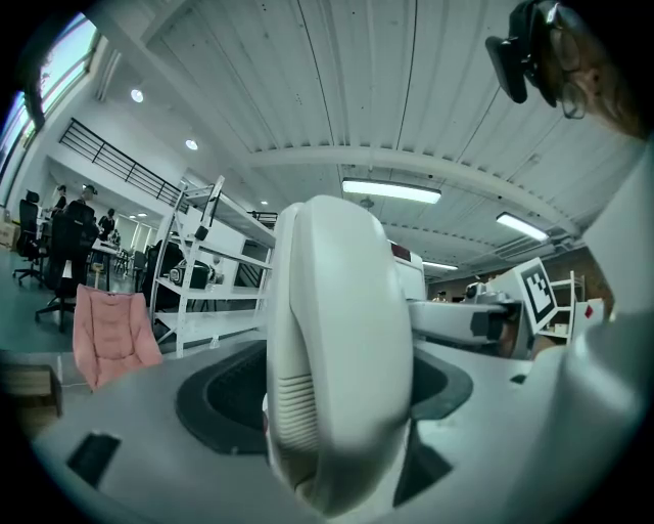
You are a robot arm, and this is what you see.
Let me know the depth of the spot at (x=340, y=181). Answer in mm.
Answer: Estimated at 2222 millimeters.
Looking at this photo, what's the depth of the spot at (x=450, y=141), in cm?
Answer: About 109.7 centimeters from the camera.
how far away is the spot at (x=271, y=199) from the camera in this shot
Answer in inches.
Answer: Roughly 103.0 inches from the viewpoint.
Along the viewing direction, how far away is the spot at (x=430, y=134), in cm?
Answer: Its depth is about 111.3 centimeters.
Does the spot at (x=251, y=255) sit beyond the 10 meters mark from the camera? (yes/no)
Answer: No
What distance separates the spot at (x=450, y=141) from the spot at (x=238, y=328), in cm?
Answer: I'd say 307.8 centimeters.
